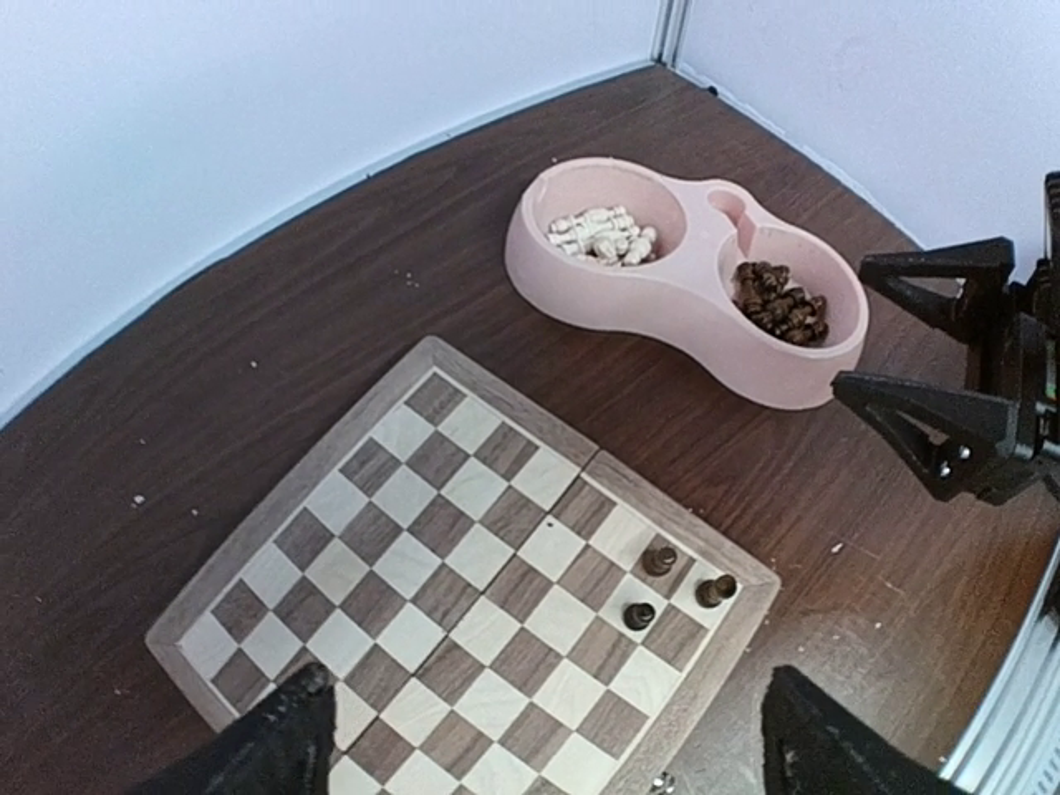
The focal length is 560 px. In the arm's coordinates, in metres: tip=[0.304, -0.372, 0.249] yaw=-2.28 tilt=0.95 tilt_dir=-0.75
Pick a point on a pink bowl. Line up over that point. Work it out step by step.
Pink bowl: at (638, 320)
Spot straight below the gripper: (531, 705)
Offset right in the image ≈ 0.076 m
Offset up in the image ≈ 0.264 m
Image right, in the arm's axes = (cos(yaw), sin(yaw)) = (cos(-2.28), sin(-2.28)) = (-0.651, -0.759)
Image up, in the arm's axes = (-sin(yaw), cos(yaw)) = (0.759, -0.651)
Move = offset right × image right + offset up × image up = 0.076 × (-0.651, -0.759) + 0.264 × (0.759, -0.651) = (0.151, -0.230) m
Goal = tip + move = (0.304, -0.372) + (0.151, -0.230) = (0.455, -0.602) m
Length of the move = √(0.151² + (-0.230)²) = 0.275 m
Already lined up (within 0.02 m)? 0.275 ≥ 0.02, so no
